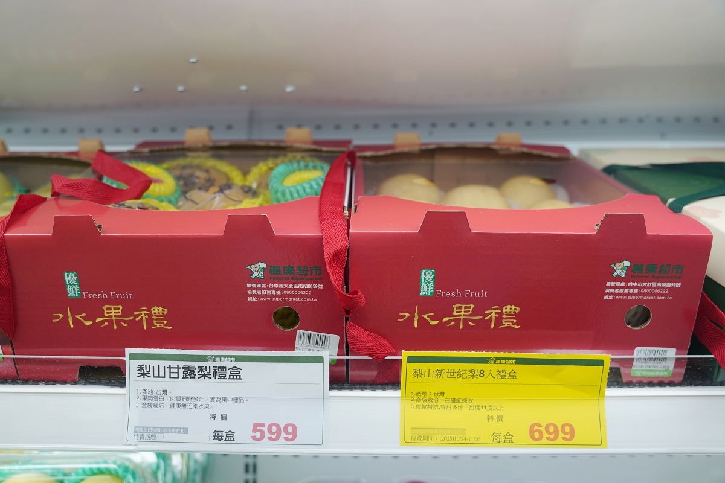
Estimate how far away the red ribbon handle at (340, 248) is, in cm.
61.7
